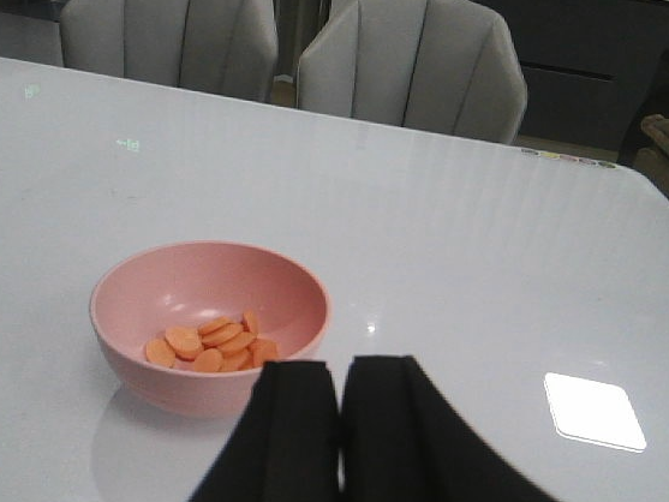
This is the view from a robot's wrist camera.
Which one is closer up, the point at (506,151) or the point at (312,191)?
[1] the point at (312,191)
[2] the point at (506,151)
1
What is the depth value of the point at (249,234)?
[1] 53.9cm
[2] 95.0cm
1
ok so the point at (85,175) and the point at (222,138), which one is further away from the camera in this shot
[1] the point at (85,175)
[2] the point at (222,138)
2
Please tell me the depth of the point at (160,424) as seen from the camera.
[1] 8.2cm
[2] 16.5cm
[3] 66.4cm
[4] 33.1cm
4
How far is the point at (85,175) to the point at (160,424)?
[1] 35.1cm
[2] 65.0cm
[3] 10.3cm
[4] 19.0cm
1
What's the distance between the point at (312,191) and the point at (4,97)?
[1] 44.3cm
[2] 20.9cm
1
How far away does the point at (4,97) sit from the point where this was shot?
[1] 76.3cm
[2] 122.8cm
1
